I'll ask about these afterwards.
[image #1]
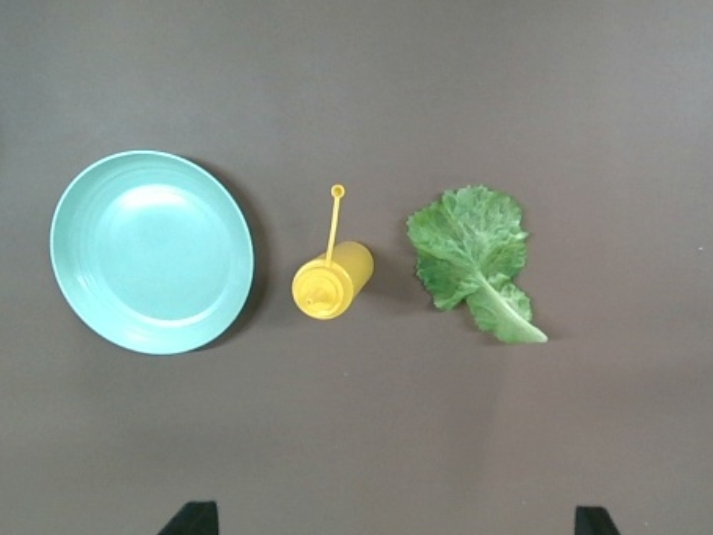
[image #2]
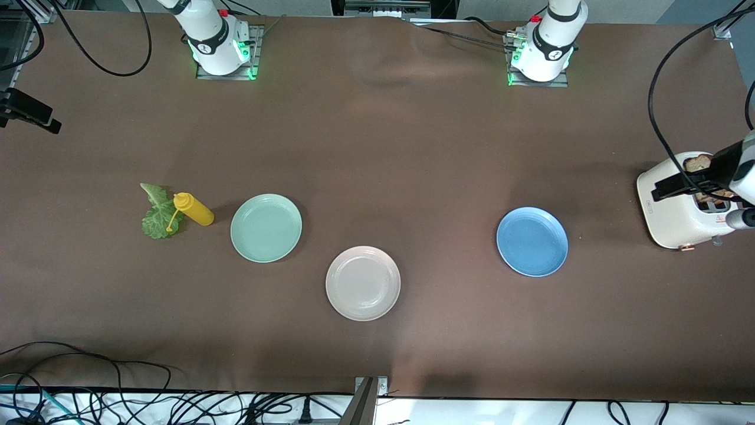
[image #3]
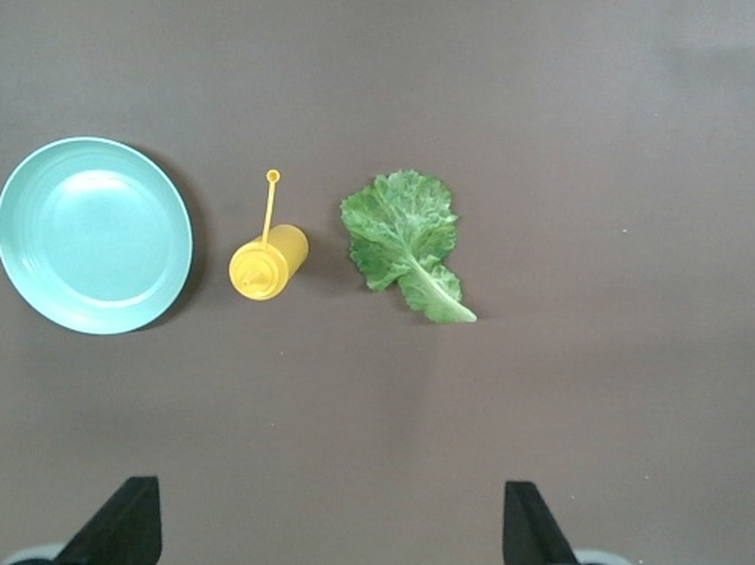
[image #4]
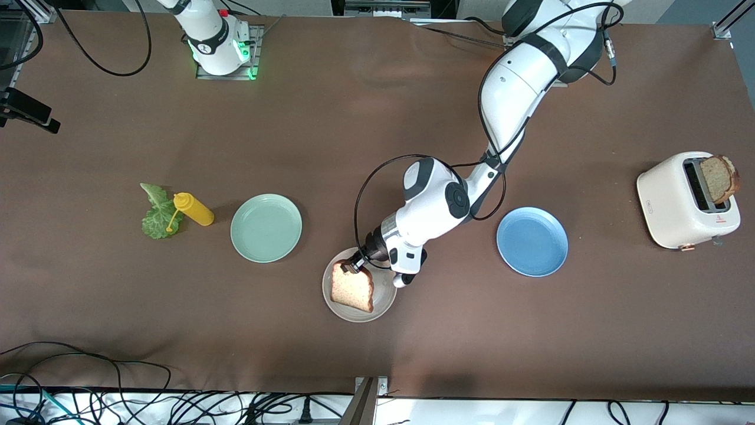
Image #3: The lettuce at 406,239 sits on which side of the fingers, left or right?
Right.
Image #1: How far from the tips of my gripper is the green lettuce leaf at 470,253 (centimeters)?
44.0 cm.
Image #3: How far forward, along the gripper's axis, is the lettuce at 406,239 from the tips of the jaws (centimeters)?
43.5 cm.
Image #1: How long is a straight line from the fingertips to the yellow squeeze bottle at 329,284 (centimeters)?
31.6 cm.
